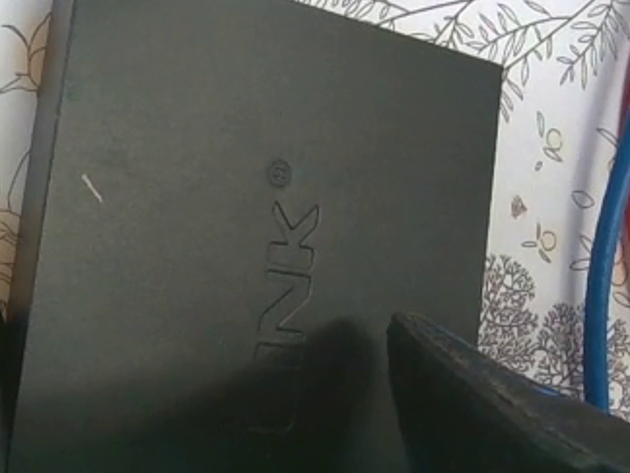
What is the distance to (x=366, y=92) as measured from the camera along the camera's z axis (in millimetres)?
160

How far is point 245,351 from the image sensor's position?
144mm

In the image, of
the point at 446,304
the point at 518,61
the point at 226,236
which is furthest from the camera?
the point at 518,61

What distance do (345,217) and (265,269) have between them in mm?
21

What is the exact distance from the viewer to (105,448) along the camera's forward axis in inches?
5.09

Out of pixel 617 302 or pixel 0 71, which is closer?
pixel 0 71

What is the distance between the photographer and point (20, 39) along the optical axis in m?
0.150

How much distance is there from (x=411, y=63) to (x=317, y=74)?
0.077ft

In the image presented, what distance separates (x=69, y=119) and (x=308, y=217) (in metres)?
0.050

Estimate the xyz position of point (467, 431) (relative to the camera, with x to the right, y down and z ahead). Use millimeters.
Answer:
(21, 28, 112)

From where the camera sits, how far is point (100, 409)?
0.129 m

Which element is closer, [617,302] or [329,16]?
[329,16]

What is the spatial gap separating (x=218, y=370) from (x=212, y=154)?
4.0cm

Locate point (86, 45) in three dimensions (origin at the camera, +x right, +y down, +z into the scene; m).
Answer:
(-0.040, -0.034, 0.131)

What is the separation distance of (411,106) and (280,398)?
0.219 feet

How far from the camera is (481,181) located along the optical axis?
0.176 m

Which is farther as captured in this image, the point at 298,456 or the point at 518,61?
the point at 518,61

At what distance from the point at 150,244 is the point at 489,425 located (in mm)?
65

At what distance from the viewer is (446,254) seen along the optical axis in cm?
17.0

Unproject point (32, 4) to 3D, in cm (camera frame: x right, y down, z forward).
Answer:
(-5.8, -4.8, 15.1)

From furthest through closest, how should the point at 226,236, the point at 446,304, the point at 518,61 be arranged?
the point at 518,61, the point at 446,304, the point at 226,236

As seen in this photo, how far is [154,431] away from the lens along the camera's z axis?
134 millimetres

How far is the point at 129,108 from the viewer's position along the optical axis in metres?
0.134
